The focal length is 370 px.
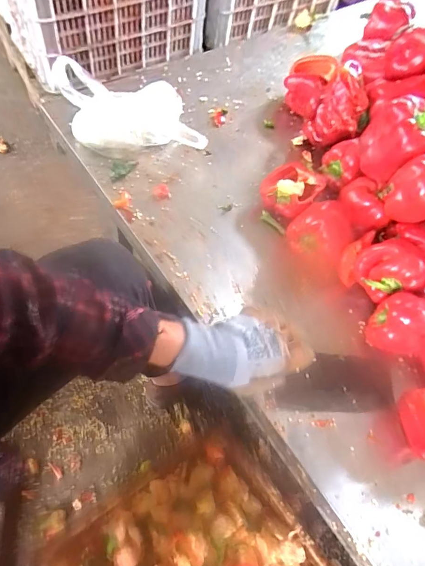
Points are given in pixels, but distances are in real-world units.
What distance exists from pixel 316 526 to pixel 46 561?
56.0 centimetres

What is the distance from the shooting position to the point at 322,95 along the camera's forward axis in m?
0.783

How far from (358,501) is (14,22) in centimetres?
139.7

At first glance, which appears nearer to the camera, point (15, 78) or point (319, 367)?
point (319, 367)

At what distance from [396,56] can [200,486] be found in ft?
2.468

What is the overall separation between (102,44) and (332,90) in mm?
677

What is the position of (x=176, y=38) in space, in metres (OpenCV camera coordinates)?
(-0.124, -0.657, 1.250)

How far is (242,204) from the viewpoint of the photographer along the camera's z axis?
2.247 ft

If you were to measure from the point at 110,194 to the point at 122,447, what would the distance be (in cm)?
52.1

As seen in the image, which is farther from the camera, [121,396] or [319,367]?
[121,396]

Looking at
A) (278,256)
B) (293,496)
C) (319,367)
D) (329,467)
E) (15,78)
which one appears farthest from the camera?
(15,78)

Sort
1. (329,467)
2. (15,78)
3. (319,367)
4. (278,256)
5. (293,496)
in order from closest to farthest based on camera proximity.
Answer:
(329,467) < (319,367) < (278,256) < (293,496) < (15,78)

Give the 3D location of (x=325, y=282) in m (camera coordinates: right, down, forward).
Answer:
(0.167, 0.015, 0.612)

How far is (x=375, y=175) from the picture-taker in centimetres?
65.2

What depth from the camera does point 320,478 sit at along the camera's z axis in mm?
445

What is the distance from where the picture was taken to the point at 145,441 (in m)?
0.772

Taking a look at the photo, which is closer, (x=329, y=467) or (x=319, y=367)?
(x=329, y=467)

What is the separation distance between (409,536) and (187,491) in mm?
306

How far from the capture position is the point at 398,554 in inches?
15.84

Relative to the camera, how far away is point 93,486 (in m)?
0.695

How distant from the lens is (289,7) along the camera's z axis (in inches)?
54.29

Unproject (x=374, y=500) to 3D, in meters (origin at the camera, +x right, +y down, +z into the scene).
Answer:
(0.201, 0.279, 0.439)

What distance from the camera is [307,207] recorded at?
623 mm
